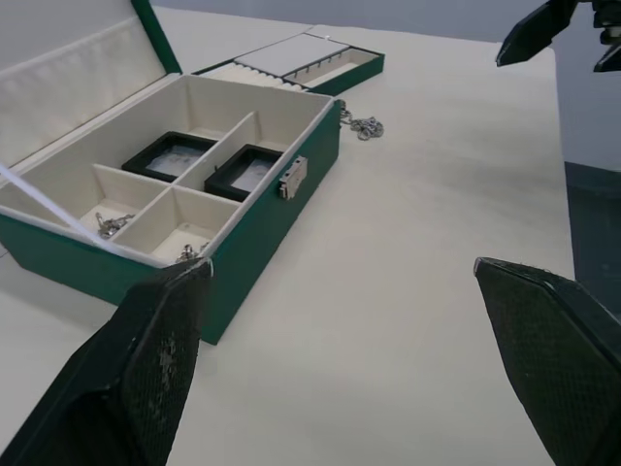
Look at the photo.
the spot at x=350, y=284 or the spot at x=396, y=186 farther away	spot at x=396, y=186
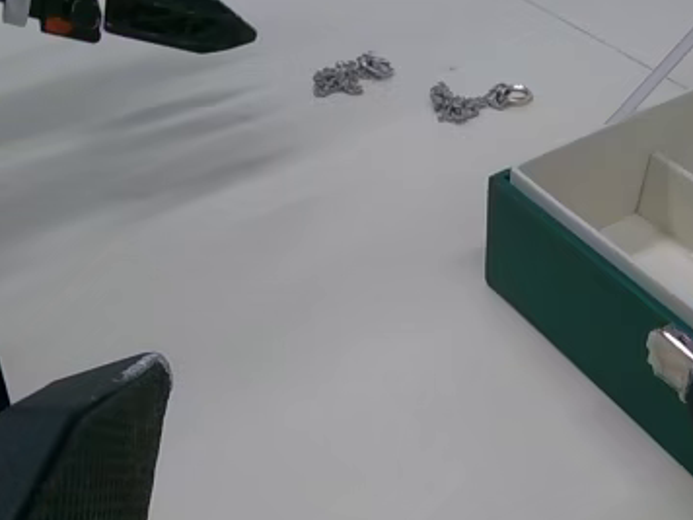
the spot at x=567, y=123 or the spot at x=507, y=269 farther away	spot at x=567, y=123
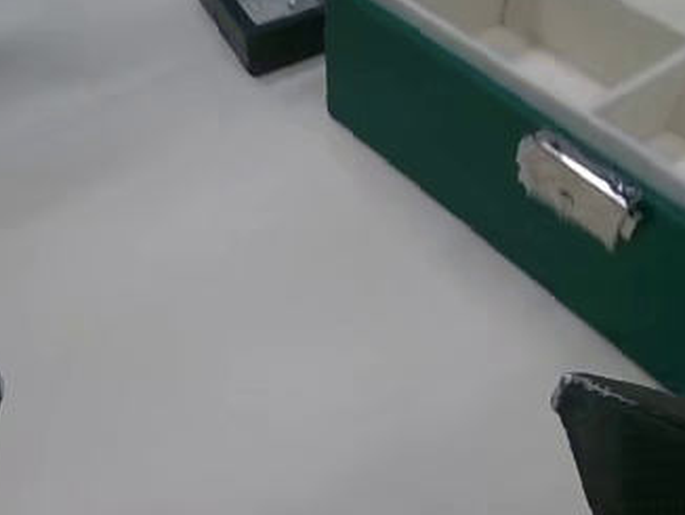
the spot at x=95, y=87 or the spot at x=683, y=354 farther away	spot at x=95, y=87
